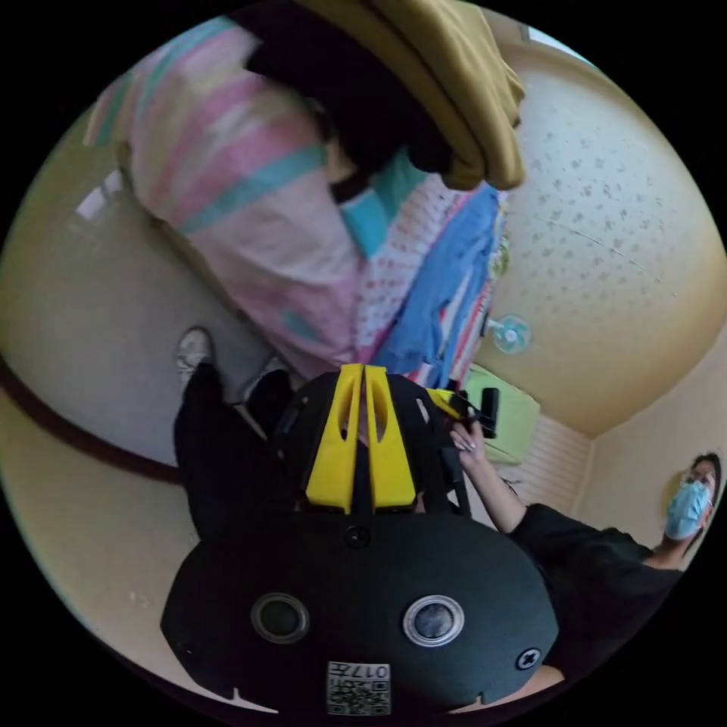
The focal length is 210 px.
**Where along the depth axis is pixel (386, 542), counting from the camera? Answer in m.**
0.044 m.

